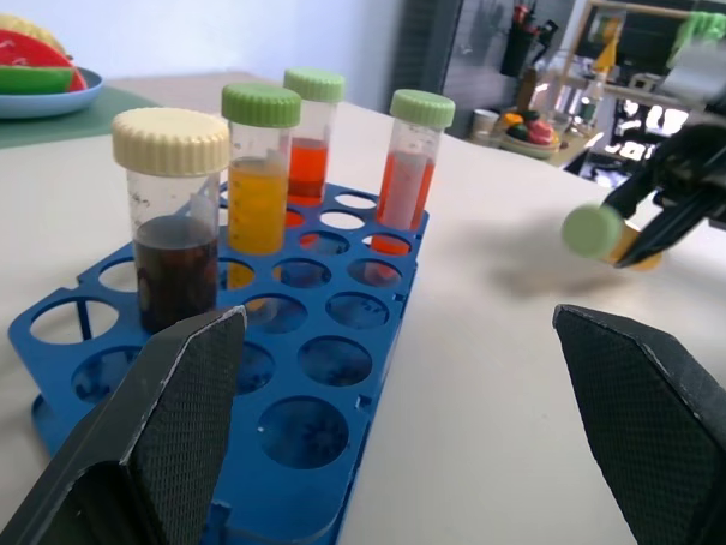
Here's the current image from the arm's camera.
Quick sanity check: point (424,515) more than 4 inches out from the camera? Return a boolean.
True
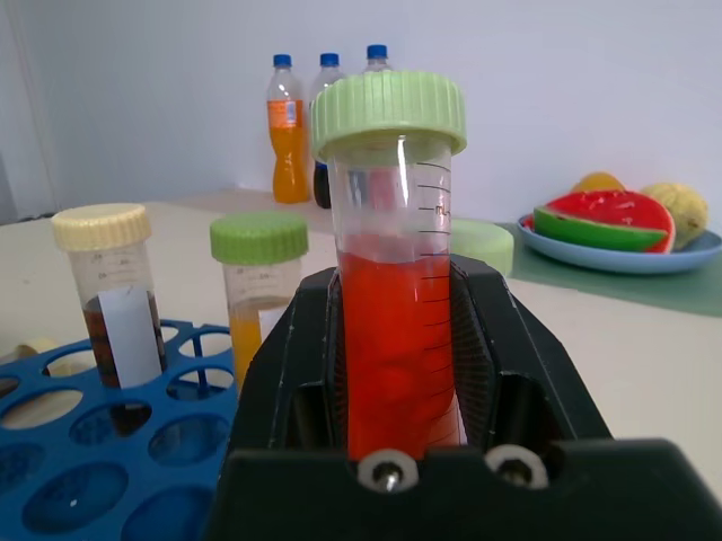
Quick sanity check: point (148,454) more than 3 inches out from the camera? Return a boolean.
True
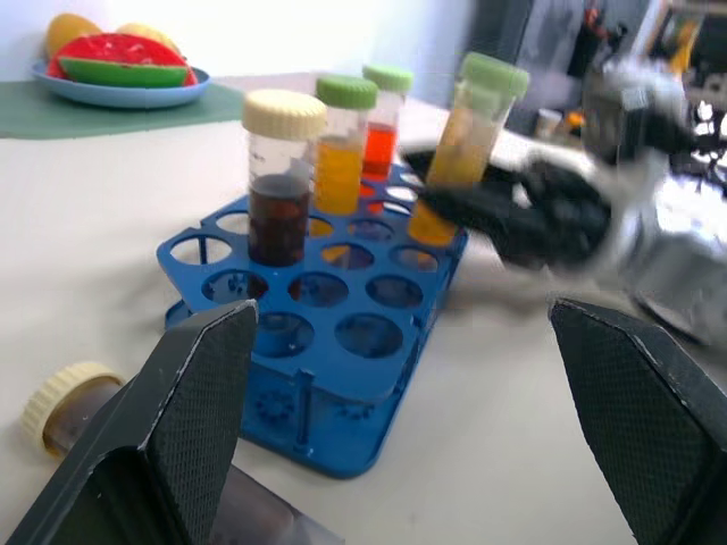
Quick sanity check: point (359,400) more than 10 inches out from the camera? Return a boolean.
False
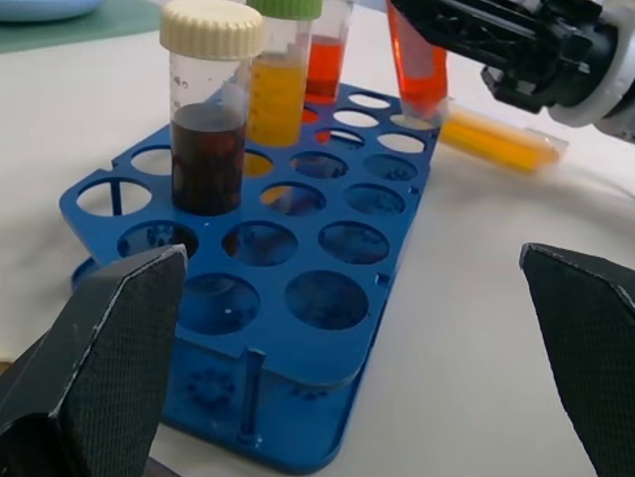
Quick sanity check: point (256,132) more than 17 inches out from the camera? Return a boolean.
False
